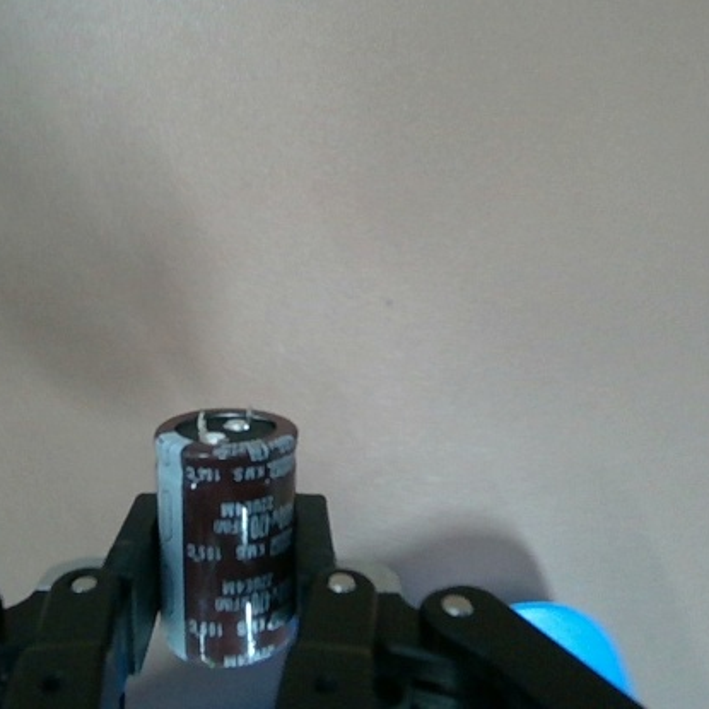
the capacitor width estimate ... 27 millimetres.
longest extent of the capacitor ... 52 millimetres.
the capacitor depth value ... 129 millimetres.
